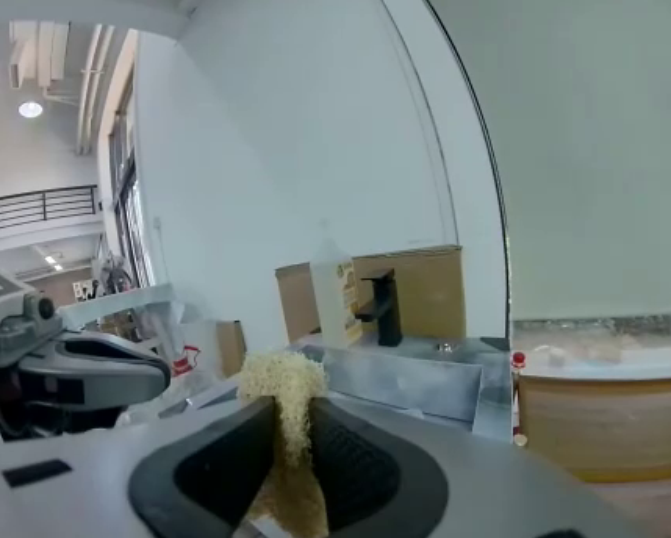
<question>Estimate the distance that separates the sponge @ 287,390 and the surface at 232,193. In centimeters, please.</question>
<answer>Estimated: 104.3 centimeters.</answer>
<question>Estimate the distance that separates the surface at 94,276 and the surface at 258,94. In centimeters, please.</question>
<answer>Estimated: 542.4 centimeters.</answer>
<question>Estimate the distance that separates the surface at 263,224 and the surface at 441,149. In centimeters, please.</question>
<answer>Estimated: 65.2 centimeters.</answer>
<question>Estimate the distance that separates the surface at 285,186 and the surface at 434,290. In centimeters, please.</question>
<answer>Estimated: 58.0 centimeters.</answer>
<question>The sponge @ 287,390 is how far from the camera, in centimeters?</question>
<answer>Depth: 9.6 centimeters.</answer>
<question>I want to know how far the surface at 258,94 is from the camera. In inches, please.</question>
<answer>Close to 31.4 inches.</answer>
